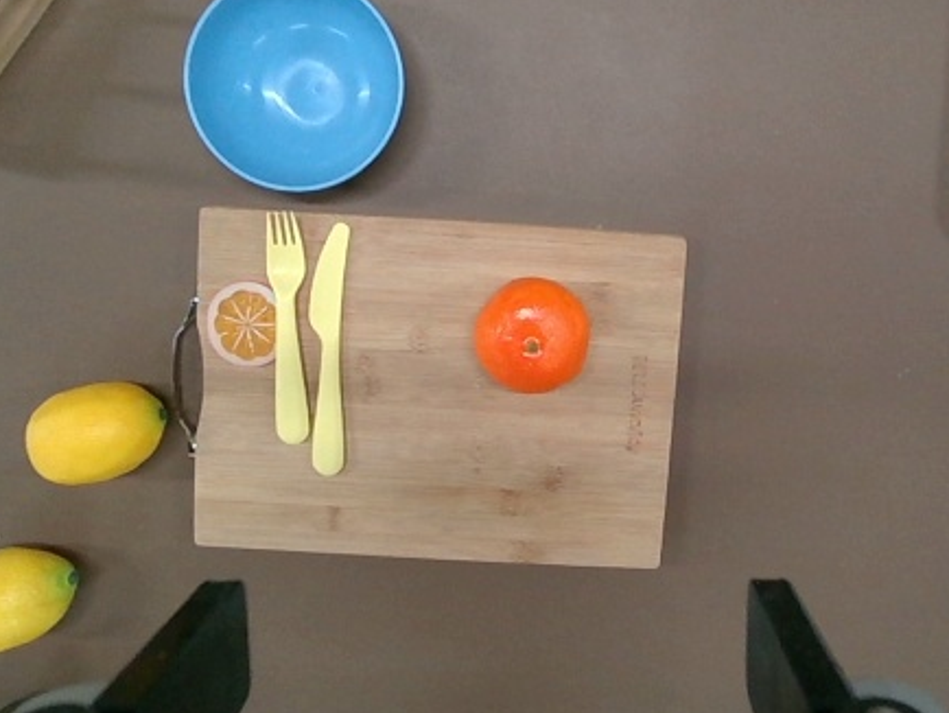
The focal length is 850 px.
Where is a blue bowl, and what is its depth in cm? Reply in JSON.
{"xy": [291, 71], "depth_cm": 56.0}
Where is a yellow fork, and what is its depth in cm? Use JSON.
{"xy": [287, 267], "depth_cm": 56.7}
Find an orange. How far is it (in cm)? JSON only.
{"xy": [534, 324], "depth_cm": 52.5}
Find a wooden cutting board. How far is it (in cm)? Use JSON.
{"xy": [466, 471], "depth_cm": 59.1}
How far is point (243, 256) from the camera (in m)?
0.569
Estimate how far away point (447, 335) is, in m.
0.581
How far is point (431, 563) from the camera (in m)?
0.608
